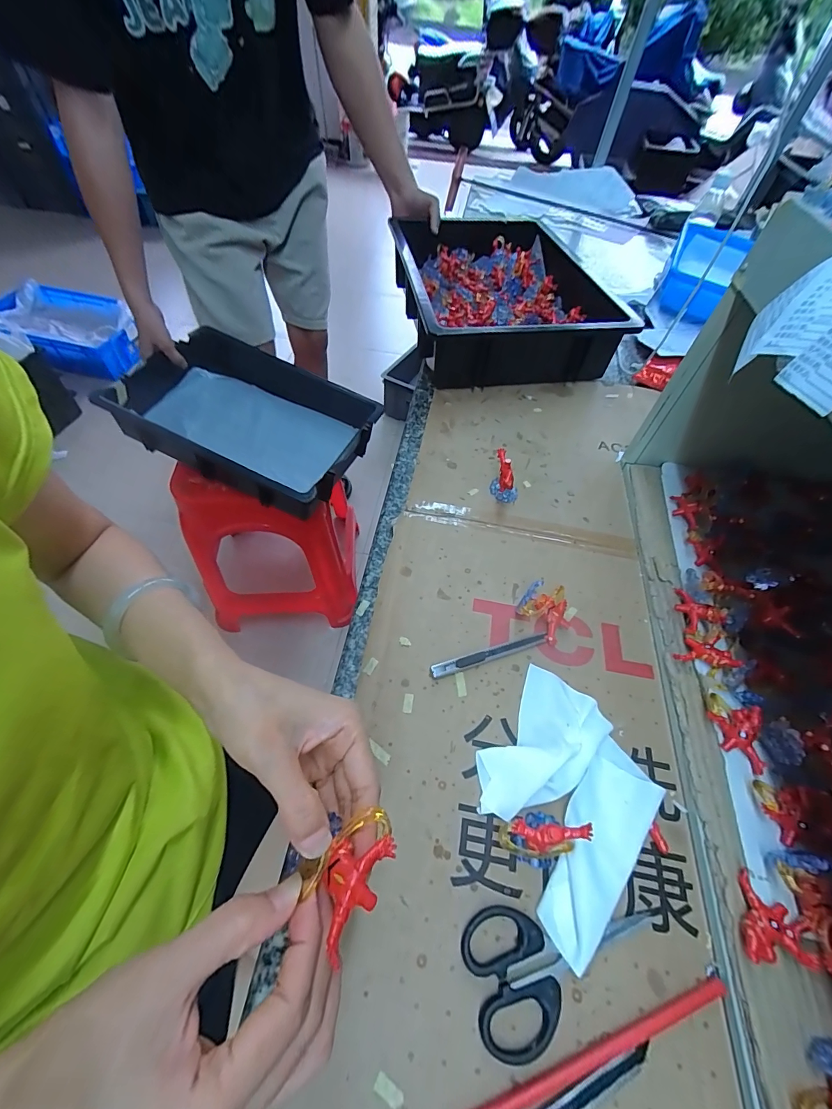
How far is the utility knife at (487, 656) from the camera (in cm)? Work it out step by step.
Edge pixels: (429, 674), (545, 638)
Physical size across the view ≈ 11.2 cm
Size in the image = √((545 − 429)² + (674 − 638)²) = 121 px
Focal length ≈ 400 px
Depth = focal length × physical size / size in the image = 400 × 11.2 / 121 = 37.0 cm
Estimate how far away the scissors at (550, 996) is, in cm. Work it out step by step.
Edge pixels: (640, 913), (514, 1067)
Physical size across the view ≈ 12.8 cm
Size in the image = √((640 − 514)² + (1067 − 913)²) = 199 px
Depth = focal length × physical size / size in the image = 400 × 12.8 / 199 = 25.7 cm
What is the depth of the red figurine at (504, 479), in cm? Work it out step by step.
Edge pixels: (498, 449), (508, 504)
Physical size across the view ≈ 6.5 cm
Size in the image = √((508 − 498)² + (504 − 449)²) = 56 px
Depth = focal length × physical size / size in the image = 400 × 6.5 / 56 = 46.4 cm
